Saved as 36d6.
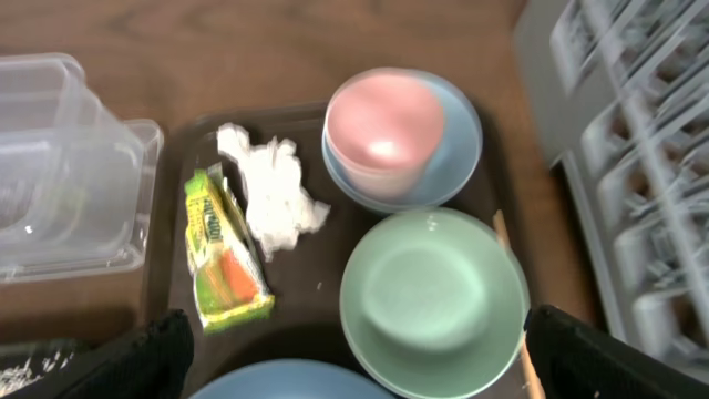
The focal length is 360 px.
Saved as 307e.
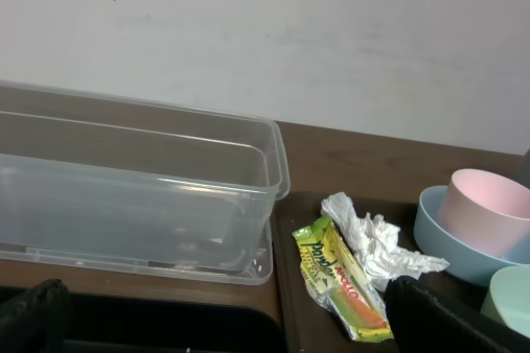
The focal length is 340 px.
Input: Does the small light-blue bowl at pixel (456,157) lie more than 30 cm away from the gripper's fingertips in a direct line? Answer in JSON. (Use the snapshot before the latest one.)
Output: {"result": false}
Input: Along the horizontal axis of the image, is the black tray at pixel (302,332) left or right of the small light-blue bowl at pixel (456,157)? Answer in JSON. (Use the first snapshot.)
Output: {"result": "left"}
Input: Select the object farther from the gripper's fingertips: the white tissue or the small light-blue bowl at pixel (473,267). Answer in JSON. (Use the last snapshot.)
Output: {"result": "small light-blue bowl"}
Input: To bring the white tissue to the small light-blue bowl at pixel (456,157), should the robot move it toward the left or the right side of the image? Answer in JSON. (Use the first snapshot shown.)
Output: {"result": "right"}
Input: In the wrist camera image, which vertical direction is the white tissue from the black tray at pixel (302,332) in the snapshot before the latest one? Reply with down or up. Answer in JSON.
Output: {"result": "up"}
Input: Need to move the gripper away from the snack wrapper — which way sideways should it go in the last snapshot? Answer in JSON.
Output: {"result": "left"}
